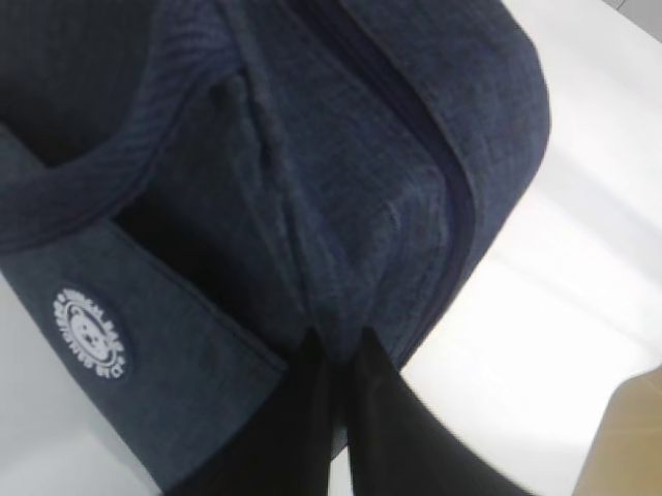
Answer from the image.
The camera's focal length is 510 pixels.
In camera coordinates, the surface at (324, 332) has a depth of 10.7 cm.
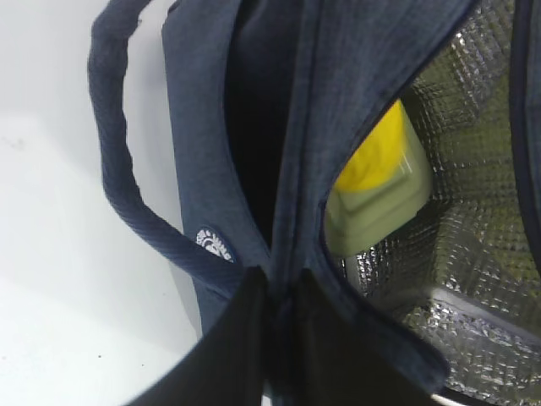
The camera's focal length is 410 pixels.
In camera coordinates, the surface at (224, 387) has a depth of 6.5 cm.
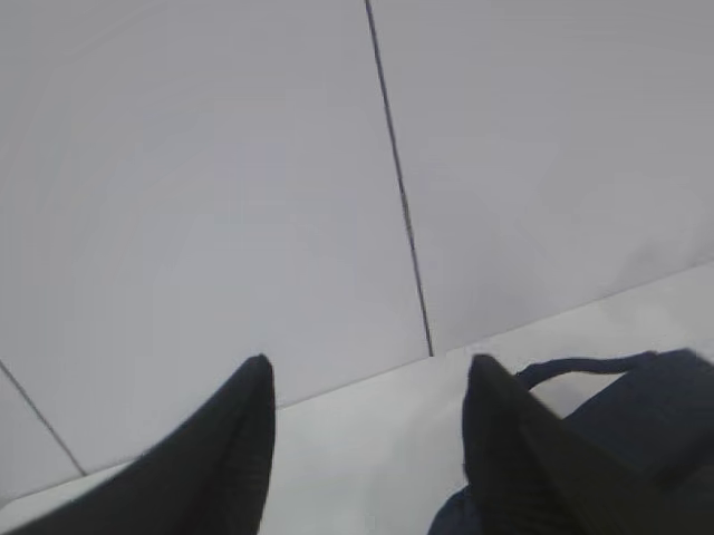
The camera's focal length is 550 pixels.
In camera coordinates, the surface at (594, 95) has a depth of 41.9 cm.
